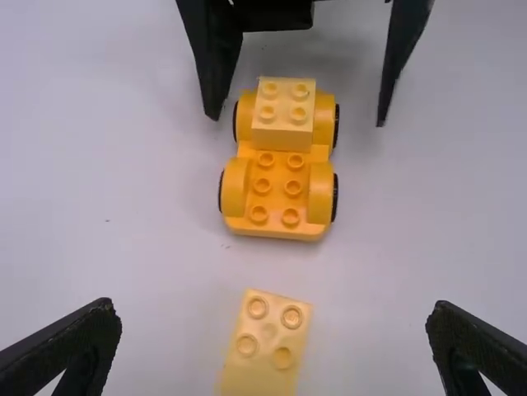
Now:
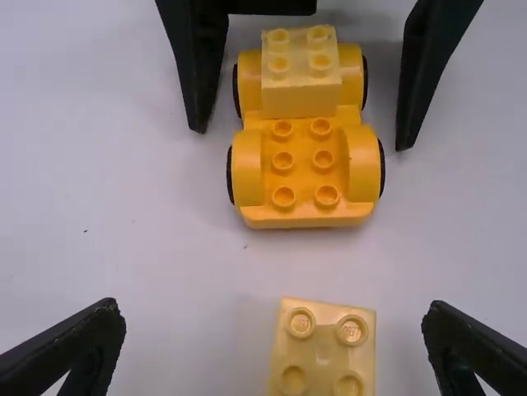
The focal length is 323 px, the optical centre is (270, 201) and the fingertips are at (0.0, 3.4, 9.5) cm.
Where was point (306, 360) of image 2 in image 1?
[257, 334]
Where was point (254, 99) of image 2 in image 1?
[247, 131]
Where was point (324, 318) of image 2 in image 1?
[273, 306]
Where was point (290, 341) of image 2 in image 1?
[247, 320]
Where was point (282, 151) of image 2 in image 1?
[263, 177]
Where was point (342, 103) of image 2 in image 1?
[315, 143]
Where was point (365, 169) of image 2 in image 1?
[320, 200]
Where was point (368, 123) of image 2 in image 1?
[332, 160]
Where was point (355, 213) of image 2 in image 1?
[311, 231]
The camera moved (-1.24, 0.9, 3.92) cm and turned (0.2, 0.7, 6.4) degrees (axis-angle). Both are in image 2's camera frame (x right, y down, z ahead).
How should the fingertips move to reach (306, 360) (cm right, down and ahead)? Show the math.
In image 1: (257, 334)
Lens distortion: small
Without the rotation = (257, 334) rotated by (-0.2, -0.7, -6.4) degrees = (268, 336)
Parallax in x = 268 − 306 = -38 px
Pixels from centre = 268 − 270 = -2 px
Depth = (focal length × move right − pixels from centre × move ahead) ÷ parallax = (323 × (-1.24) − (-2) × 3.92) ÷ (-38) = (-400.52 − (-7.84)) ÷ (-38) = -392.68 ÷ (-38) = 10.3 cm
Right of the camera = (x − centre x) × depth ÷ focal length = (306 − 270) × 10.3 ÷ 323 = 1.1 cm
Down from the camera = (y − centre y) × depth ÷ focal length = (360 − 201) × 10.3 ÷ 323 = 5.1 cm
From the fingertips = (right, down, depth) − fingertips = (1.1, 5.1, 10.3) − (0.0, 3.4, 9.5) = (1.1, 1.7, 0.8) cm
Is that point where the fingertips would close? no
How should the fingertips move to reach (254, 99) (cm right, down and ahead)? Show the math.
In image 1: (247, 131)
Lens distortion: small
Without the rotation = (247, 131) rotated by (-0.2, -0.7, -6.4) degrees = (235, 135)
Parallax in y = 135 − 99 = 36 px
Pixels from centre = 135 − 201 = -66 px
Depth = (focal length × move down − pixels from centre × move ahead) ÷ parallax = (323 × 0.9 − (-66) × 3.92) ÷ 36 = (290.7 − (-258.72)) ÷ 36 = 549.42 ÷ 36 = 15.3 cm
Right of the camera = (x − centre x) × depth ÷ focal length = (254 − 270) × 15.3 ÷ 323 = -0.8 cm
Down from the camera = (y − centre y) × depth ÷ focal length = (99 − 201) × 15.3 ÷ 323 = -4.8 cm
From the fingertips = (right, down, depth) − fingertips = (-0.8, -4.8, 15.3) − (0.0, 3.4, 9.5) = (-0.8, -8.2, 5.8) cm
Is that point where the fingertips would close? no
